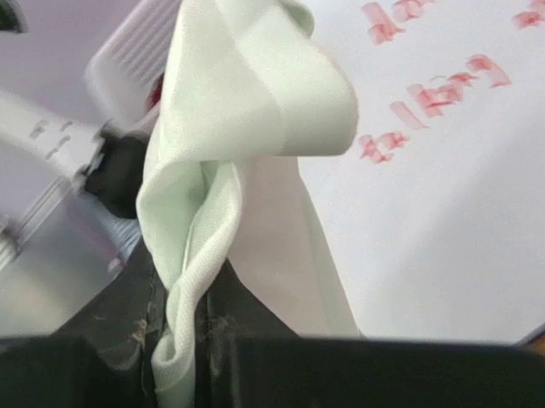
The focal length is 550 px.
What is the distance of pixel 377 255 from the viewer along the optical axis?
0.41 m

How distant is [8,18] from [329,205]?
27.2 centimetres

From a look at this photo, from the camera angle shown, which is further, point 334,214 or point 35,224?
point 35,224

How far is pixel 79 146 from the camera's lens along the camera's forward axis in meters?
0.57

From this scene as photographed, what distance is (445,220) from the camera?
0.41 m

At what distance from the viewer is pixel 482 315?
40.2 cm

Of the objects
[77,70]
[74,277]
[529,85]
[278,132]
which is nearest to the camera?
[278,132]

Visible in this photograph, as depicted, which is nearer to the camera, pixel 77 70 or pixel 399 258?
pixel 399 258

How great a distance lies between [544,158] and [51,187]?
748mm

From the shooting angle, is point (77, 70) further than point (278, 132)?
Yes

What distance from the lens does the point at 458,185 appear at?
404mm

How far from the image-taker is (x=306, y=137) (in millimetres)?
95

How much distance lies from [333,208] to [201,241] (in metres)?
0.33

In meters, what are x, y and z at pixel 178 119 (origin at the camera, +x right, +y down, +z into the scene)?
(-0.017, -0.015, 0.096)

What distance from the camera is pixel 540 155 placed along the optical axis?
15.59 inches

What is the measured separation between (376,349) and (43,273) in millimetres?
858

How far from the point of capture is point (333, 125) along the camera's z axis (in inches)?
3.74

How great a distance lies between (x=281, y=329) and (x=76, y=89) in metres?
0.87

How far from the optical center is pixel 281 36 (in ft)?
0.33

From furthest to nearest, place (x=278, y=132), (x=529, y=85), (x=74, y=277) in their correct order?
(x=74, y=277)
(x=529, y=85)
(x=278, y=132)

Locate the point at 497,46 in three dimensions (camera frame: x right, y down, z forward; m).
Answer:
(0.153, -0.110, 0.401)

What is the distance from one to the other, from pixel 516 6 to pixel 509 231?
15.5 centimetres

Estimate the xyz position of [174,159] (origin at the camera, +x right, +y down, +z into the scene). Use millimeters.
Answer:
(-18, -8, 96)
